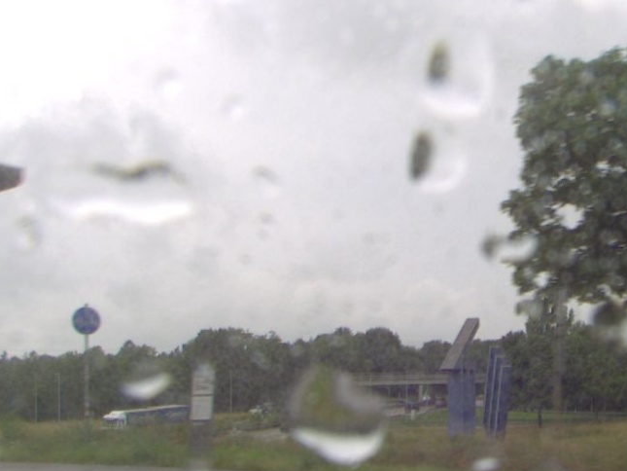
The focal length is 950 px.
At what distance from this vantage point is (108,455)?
20950 mm

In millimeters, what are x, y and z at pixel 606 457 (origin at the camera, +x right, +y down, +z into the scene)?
(5804, 4178, 18058)

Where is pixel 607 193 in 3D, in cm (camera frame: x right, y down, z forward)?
(549, -80, 1759)

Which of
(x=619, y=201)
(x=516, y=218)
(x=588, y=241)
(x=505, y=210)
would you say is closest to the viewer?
(x=619, y=201)

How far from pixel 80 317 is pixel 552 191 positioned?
10787 mm

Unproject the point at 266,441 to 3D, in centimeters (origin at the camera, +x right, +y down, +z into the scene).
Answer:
(-113, 482, 2330)

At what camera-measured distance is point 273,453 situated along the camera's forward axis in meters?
21.4

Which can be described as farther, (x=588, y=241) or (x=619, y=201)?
(x=588, y=241)

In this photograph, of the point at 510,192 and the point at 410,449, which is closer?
the point at 410,449

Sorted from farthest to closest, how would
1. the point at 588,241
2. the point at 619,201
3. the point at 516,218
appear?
the point at 516,218 > the point at 588,241 > the point at 619,201

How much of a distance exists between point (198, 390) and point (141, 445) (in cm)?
168

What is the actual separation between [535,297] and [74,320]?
985 cm

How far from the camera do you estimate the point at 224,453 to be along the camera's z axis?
66.9 feet

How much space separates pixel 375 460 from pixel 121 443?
605 cm

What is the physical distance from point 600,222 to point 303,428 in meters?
8.45

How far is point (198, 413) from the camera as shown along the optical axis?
21528 mm

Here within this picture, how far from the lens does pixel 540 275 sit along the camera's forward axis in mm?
19347

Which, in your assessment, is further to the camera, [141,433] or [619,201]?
[141,433]

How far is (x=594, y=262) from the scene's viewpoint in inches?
755

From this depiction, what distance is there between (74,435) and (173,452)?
3978 millimetres

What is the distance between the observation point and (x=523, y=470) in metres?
18.3

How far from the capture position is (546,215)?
20783mm

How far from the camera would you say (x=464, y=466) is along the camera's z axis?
18.6 m
